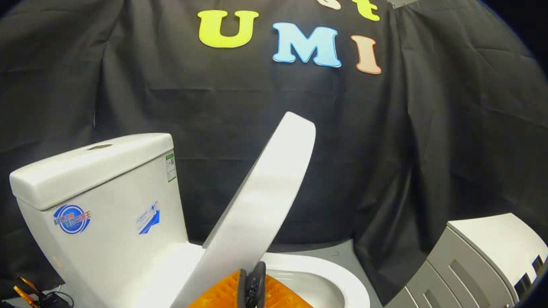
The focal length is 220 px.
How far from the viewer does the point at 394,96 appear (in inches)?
41.91

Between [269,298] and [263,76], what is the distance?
1.032 m

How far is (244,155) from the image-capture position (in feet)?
3.286

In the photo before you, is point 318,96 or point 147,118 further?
point 318,96

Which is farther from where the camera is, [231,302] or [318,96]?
[318,96]

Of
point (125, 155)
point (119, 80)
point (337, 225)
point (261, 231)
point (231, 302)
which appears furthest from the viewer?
point (337, 225)

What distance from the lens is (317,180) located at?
1.084m

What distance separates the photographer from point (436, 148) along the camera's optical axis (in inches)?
33.04

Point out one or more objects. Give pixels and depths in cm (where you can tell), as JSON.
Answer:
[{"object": "white toilet bowl", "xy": [339, 289]}, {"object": "toilet lid", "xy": [257, 200]}, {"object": "tank", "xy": [101, 200], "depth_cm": 21.5}]

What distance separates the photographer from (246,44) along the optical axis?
3.162 ft

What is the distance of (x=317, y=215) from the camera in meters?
1.124

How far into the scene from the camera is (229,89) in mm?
961

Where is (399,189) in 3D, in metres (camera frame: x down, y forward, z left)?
(0.192, 1.027, -0.678)

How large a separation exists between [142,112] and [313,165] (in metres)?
0.878

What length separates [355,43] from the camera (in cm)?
103.1

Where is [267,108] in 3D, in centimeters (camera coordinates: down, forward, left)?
(-24.3, 99.9, 2.9)

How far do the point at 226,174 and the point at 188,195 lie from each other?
0.227m

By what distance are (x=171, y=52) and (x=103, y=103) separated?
432 millimetres
